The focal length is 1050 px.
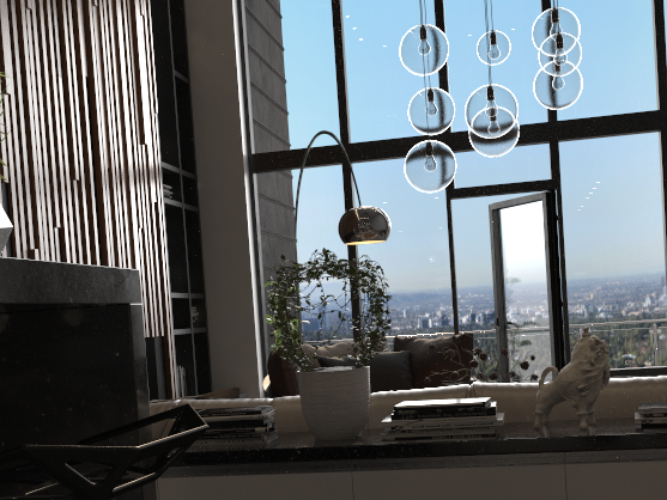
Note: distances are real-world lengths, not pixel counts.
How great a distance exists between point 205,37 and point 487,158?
2.62 metres

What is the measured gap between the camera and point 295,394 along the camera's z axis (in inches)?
259

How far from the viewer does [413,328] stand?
903 centimetres

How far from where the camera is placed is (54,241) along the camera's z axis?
5765 mm

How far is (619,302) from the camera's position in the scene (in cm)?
877

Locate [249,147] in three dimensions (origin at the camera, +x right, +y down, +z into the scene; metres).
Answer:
(-0.73, -0.88, 9.25)

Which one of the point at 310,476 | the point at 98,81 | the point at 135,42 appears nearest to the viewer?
the point at 310,476

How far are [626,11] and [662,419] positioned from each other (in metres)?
6.62

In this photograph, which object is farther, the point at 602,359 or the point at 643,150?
the point at 643,150

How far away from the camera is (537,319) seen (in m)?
9.08

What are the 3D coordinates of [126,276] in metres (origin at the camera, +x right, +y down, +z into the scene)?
(-0.29, 0.04, 1.47)

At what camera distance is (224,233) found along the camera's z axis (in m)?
9.08

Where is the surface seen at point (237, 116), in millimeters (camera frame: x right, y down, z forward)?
(-825, -1129, 9112)

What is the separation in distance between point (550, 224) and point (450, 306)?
1.05 metres

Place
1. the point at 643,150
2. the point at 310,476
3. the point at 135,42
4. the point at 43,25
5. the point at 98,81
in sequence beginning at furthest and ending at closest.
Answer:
the point at 643,150
the point at 135,42
the point at 98,81
the point at 43,25
the point at 310,476

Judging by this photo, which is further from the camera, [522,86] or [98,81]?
[522,86]

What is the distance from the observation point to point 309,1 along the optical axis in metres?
9.33

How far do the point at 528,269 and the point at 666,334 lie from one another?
1.25 meters

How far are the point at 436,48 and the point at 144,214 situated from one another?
2797 millimetres

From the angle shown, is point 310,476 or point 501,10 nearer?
point 310,476

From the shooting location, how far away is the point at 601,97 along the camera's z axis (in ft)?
29.1

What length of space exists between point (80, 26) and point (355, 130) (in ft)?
10.9

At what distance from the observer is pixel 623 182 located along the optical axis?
28.9 ft
